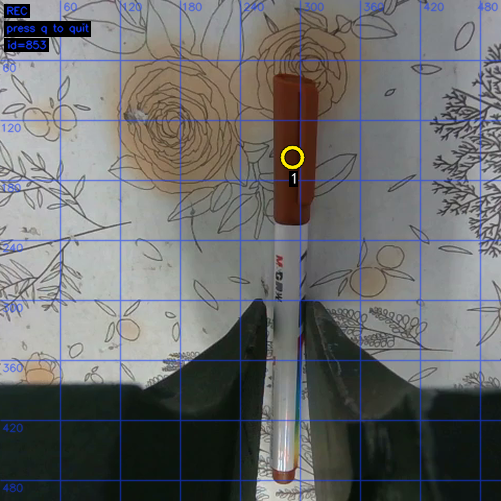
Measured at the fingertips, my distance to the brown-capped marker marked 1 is 2.0 in.
